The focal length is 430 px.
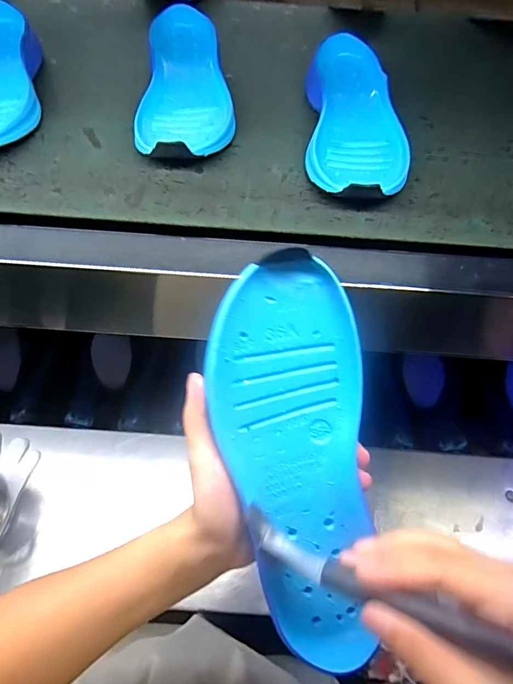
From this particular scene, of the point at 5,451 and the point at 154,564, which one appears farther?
the point at 5,451

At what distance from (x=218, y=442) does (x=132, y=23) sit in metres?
0.574

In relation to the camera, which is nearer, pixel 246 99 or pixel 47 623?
pixel 47 623

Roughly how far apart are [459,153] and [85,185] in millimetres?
371

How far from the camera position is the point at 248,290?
0.783 feet

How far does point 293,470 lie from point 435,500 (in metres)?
0.496

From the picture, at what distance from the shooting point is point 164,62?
45.8cm

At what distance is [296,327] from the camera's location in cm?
25.4

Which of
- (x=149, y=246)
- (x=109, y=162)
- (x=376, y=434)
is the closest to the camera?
(x=149, y=246)

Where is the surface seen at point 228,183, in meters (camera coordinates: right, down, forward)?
(-0.026, -0.148, 0.399)

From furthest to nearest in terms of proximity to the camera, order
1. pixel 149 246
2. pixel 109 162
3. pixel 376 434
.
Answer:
pixel 376 434
pixel 109 162
pixel 149 246

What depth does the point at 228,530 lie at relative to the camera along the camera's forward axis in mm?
255

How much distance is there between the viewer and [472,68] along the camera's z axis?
55.6cm

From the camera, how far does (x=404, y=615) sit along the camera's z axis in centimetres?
20.6

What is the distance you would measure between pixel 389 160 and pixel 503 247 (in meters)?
0.130

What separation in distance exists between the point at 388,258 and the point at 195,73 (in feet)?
0.980

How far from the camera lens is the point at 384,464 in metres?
0.699

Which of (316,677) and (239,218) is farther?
(316,677)

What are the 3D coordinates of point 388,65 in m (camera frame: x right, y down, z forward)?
(0.165, -0.345, 0.535)

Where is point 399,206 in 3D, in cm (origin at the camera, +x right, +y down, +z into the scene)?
(13.2, -12.4, 39.3)

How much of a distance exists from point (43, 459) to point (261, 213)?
0.512 metres

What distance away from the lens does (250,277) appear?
0.235 meters

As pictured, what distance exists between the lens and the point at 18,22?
480mm
